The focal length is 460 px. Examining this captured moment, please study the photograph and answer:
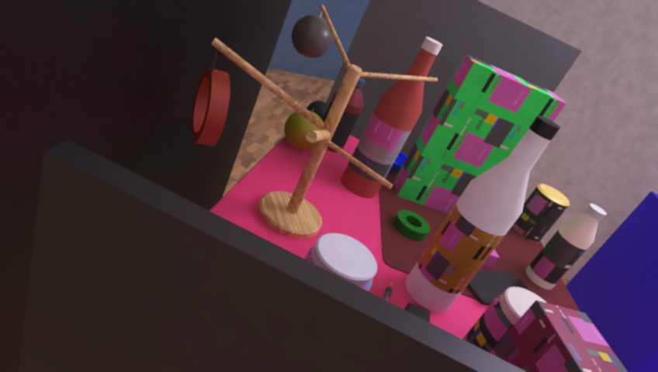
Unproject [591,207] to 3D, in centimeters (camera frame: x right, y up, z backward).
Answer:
(45.2, -3.7, -79.4)

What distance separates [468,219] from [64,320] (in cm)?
46.2

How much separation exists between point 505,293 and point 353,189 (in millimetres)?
375

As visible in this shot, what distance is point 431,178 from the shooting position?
908mm

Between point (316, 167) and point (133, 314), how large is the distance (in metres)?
0.391

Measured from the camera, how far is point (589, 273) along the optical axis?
7.877 feet

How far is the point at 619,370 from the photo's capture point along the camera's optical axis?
16.25 inches

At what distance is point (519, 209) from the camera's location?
0.589 m

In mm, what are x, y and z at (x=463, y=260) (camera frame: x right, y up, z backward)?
(181, -101, -620)

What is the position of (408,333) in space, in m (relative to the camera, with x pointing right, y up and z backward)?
(0.046, -0.085, -0.265)

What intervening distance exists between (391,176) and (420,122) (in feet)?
1.472

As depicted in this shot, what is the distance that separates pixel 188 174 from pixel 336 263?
541 mm

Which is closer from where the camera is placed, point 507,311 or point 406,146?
point 507,311

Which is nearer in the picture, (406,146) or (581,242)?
(581,242)

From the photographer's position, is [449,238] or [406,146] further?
[406,146]

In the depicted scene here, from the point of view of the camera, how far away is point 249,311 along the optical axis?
11.19 inches

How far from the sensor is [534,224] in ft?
3.222

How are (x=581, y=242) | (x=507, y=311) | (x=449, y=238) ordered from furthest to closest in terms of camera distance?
(x=581, y=242), (x=449, y=238), (x=507, y=311)

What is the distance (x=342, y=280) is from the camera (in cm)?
28.0

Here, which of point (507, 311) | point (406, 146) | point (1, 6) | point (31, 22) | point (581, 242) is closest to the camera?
point (1, 6)

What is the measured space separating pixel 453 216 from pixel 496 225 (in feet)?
0.188

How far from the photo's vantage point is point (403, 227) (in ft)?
2.642

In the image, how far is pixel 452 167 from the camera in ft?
2.942
